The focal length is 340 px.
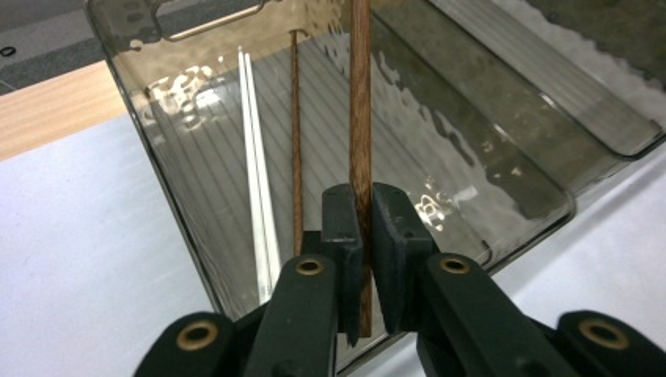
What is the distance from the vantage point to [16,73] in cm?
119.7

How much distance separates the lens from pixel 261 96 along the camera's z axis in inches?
10.82

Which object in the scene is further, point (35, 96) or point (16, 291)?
point (35, 96)

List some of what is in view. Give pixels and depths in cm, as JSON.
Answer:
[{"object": "brown wooden chopstick", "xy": [362, 118], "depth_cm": 9.4}]

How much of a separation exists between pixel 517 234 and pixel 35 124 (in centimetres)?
37.2

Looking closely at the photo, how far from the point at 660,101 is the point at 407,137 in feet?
0.66

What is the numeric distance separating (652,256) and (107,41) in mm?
380

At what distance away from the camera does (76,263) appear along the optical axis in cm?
21.0

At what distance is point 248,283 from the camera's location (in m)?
0.20

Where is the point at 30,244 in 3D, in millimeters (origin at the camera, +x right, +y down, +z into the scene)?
(-193, 35, 215)

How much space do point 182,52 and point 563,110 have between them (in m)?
0.31

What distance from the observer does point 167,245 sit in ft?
0.71

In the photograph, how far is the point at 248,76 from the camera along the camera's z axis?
280 mm

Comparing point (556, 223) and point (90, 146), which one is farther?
point (90, 146)

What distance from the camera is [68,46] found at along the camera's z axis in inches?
49.95

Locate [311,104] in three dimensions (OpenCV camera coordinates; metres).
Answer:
(-0.017, -0.067, 0.271)

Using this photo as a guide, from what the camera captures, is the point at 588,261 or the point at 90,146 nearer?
the point at 588,261

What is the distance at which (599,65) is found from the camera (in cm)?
28.5
